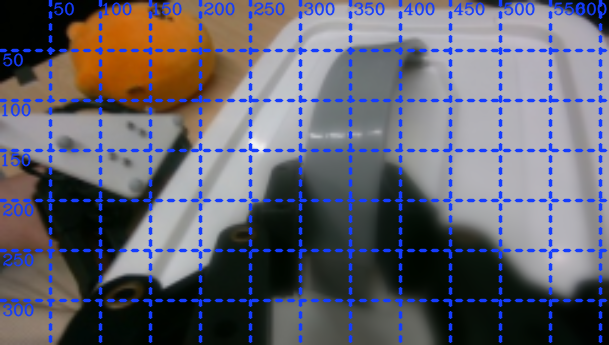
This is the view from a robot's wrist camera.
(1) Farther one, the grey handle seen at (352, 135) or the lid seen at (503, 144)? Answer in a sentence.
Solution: Between the grey handle seen at (352, 135) and the lid seen at (503, 144), the greater distance from the camera belongs to the lid.
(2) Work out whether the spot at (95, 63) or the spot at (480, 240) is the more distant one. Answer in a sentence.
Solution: Of the two, the spot at (95, 63) and the spot at (480, 240), the farther is the spot at (95, 63).
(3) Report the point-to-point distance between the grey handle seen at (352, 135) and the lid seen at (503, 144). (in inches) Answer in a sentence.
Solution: Between the grey handle seen at (352, 135) and the lid seen at (503, 144), the distance is 4.3 inches.
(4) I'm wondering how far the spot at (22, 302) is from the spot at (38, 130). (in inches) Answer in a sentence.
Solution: The spot at (22, 302) lies at a distance from the spot at (38, 130) of about 6.7 inches.
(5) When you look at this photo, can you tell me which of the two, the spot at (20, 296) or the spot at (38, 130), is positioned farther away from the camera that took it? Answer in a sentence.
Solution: Depth comparison of the spot at (20, 296) and the spot at (38, 130): the farther is the spot at (20, 296).
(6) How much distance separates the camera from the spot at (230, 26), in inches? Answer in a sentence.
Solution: Measured from the camera, the spot at (230, 26) is 18.6 inches away.
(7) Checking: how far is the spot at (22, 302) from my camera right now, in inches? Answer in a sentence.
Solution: From the viewpoint of this photo, the spot at (22, 302) is 9.4 inches away.
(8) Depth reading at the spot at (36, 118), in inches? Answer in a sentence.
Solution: The camera depth at the spot at (36, 118) is 6.0 inches.
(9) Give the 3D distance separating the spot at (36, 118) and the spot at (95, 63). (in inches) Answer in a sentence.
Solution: The actual distance between the spot at (36, 118) and the spot at (95, 63) is close to 6.9 inches.
